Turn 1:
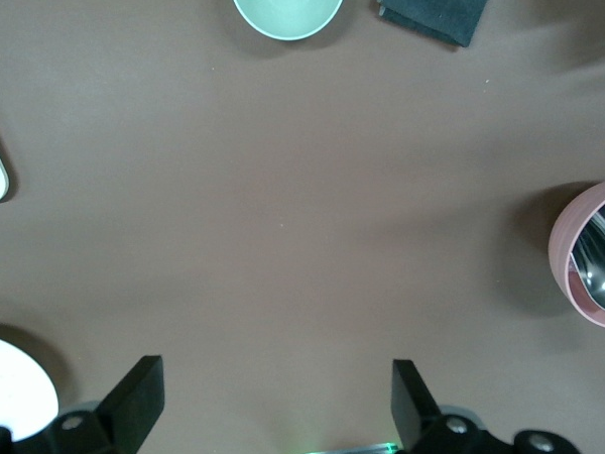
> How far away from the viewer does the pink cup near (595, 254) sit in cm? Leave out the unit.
48.5
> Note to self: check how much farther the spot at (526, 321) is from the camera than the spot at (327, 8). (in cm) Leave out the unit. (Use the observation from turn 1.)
15.7
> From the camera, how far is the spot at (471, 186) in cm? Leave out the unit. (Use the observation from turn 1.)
50.9
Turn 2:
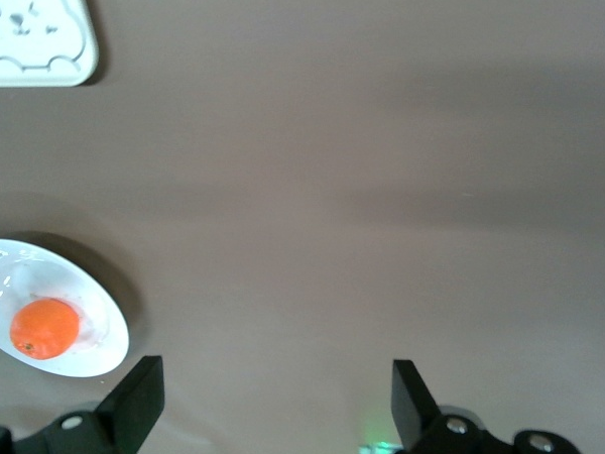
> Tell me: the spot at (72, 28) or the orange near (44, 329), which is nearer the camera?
spot at (72, 28)
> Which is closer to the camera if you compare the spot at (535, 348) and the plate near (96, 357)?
spot at (535, 348)
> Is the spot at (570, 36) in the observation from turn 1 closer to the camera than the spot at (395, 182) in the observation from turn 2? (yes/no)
No
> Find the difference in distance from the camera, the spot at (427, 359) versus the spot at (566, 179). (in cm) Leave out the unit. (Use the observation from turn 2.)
13.2
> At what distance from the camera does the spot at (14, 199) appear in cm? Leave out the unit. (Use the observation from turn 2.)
43.3
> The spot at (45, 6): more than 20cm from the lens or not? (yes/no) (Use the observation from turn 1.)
Yes
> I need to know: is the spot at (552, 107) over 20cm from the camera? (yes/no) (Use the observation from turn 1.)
Yes
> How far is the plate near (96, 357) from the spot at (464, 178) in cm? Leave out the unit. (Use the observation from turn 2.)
49.9
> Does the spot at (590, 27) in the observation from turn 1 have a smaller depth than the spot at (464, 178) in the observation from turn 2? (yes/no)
No
